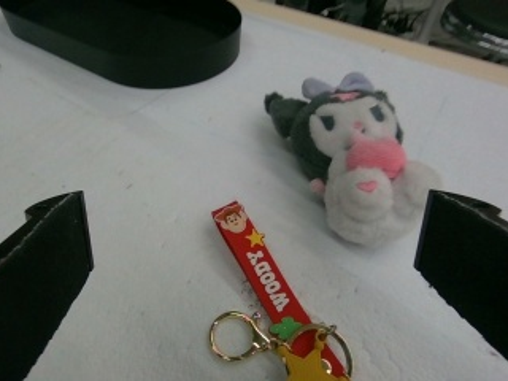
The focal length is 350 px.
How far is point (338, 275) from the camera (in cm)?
18.4
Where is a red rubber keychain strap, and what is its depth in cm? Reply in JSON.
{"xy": [242, 237], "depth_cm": 18.4}
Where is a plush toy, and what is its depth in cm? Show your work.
Position in the image: (340, 127)
Endpoints: (310, 178), (400, 128)
Size in the image = sqrt((400 - 310)**2 + (178 - 128)**2) = 103 px
Real size ~ 5.8 cm
Distance from the camera = focal length * real size / size in the image = 350 * 5.8 / 103 = 19.7 cm
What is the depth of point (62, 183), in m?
0.229
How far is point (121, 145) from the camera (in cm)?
25.4
